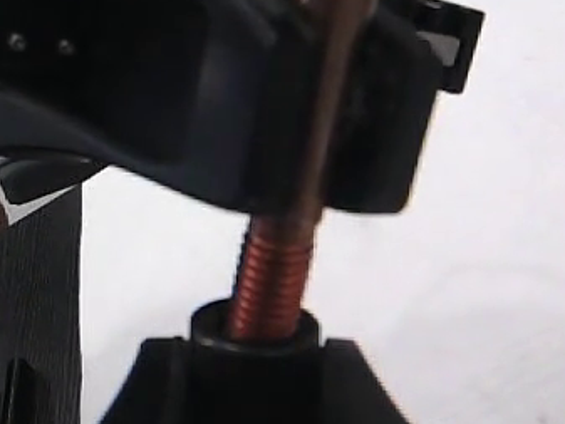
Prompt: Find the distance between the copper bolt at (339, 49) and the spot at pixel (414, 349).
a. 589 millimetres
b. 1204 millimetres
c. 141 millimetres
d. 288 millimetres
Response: d.

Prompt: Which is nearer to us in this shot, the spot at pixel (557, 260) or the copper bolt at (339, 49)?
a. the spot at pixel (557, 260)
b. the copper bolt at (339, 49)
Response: b.

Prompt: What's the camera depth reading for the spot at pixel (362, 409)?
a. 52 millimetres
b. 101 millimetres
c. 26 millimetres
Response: b.

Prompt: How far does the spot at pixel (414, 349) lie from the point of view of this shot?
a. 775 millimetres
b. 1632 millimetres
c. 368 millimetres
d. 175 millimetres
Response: c.

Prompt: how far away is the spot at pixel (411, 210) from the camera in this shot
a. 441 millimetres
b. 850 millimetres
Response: a.

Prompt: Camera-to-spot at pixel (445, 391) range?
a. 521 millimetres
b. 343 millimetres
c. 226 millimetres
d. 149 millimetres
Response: b.

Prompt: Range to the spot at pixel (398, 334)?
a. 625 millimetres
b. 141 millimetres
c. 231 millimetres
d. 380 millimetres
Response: d.

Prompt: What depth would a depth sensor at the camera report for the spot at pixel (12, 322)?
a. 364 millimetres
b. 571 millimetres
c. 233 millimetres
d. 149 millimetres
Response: b.

